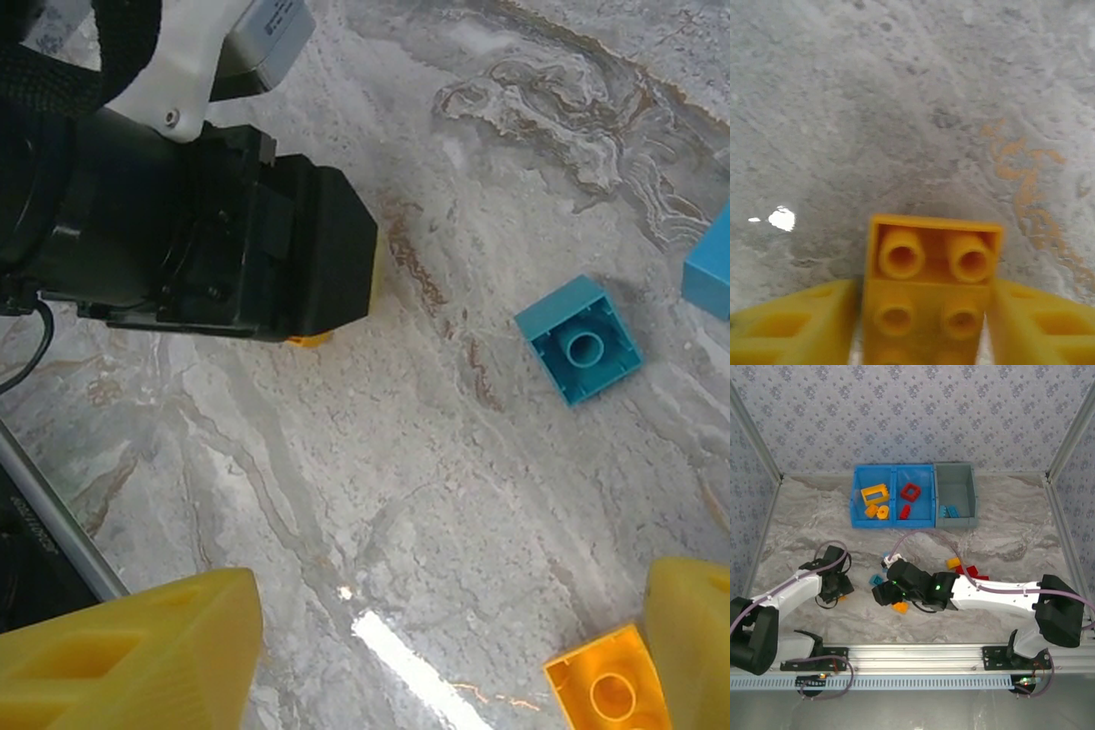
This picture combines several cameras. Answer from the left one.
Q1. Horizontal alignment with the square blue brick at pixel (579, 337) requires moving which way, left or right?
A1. right

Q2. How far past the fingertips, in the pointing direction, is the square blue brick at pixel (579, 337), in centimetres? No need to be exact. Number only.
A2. 12

